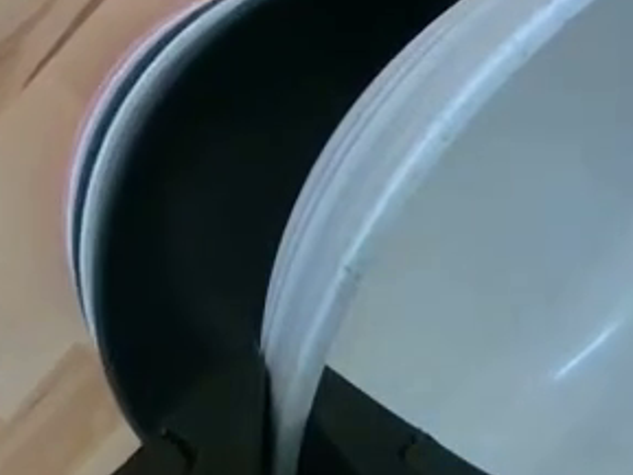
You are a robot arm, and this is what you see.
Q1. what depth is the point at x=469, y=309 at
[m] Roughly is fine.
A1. about 0.15 m

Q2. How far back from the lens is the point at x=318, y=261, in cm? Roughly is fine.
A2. about 9 cm

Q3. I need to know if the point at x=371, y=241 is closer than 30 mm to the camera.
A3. nope

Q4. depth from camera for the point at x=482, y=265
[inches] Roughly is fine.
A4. about 6 in

